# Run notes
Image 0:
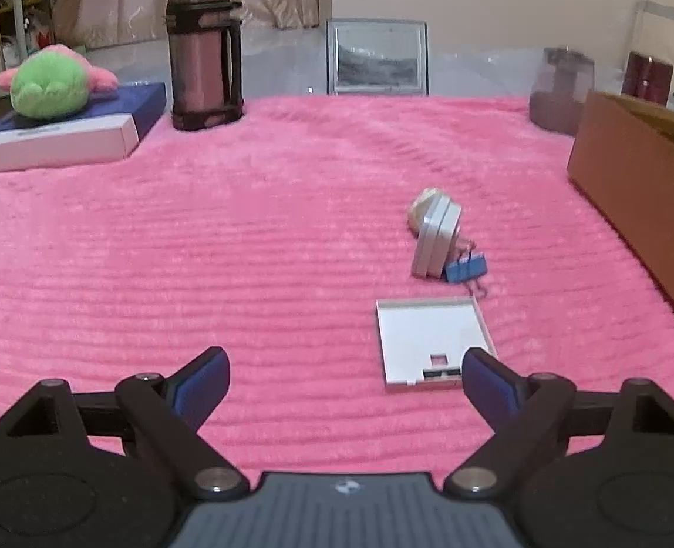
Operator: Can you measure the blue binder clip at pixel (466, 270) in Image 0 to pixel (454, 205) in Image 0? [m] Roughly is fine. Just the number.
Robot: 0.06
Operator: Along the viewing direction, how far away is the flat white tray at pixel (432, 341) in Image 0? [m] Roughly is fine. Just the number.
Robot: 0.34
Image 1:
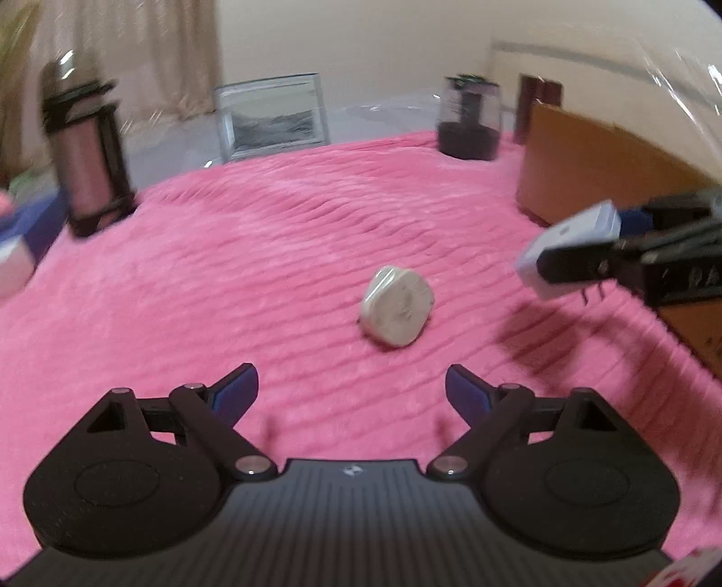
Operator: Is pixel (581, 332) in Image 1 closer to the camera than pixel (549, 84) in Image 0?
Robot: Yes.
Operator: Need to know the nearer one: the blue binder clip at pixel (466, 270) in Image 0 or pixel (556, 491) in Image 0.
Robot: pixel (556, 491) in Image 0
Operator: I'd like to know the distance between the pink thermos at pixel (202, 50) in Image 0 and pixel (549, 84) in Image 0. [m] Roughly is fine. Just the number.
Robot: 0.62
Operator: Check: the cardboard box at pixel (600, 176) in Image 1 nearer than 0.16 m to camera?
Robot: No.
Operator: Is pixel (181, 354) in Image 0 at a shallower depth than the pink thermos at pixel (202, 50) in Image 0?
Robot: Yes.
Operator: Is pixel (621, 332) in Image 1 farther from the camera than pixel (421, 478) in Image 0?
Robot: Yes.
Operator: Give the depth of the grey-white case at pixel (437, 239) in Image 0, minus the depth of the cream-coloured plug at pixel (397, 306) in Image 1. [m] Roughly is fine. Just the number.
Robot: 0.16
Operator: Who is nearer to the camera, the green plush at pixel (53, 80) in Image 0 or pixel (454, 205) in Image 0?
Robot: pixel (454, 205) in Image 0
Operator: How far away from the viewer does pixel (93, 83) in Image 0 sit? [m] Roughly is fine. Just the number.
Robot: 0.65
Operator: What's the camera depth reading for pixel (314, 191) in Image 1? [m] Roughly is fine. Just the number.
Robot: 0.40
